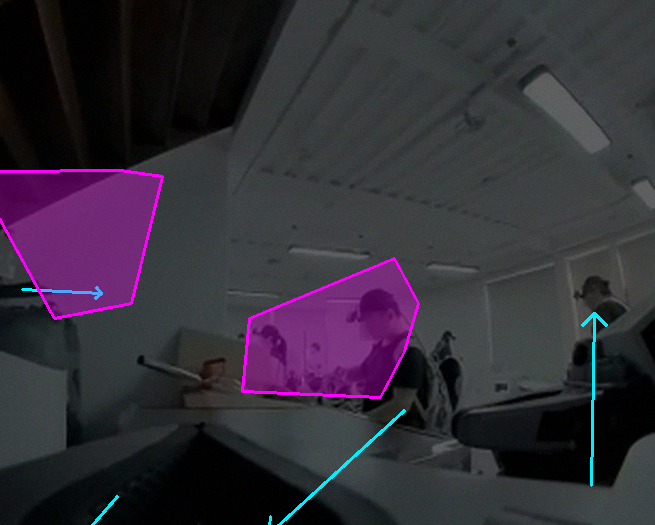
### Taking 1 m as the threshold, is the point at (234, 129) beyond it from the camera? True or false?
true

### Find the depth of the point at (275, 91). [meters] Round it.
1.7

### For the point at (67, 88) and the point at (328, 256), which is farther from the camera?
point at (328, 256)

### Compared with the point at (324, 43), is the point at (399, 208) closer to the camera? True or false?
false

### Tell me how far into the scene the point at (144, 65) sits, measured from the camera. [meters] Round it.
1.2

